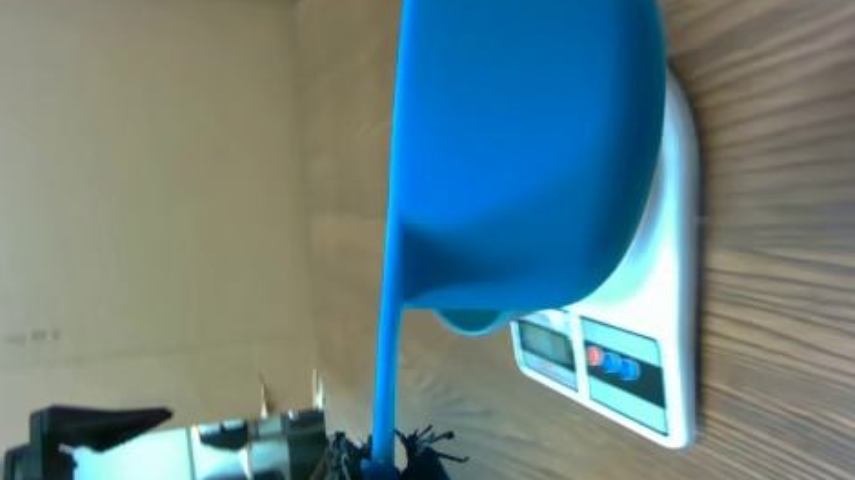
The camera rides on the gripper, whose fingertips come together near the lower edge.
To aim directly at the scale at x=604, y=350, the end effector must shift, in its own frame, down.
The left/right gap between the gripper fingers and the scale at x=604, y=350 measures 11.9 centimetres right.
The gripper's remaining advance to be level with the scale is 22.1 centimetres.
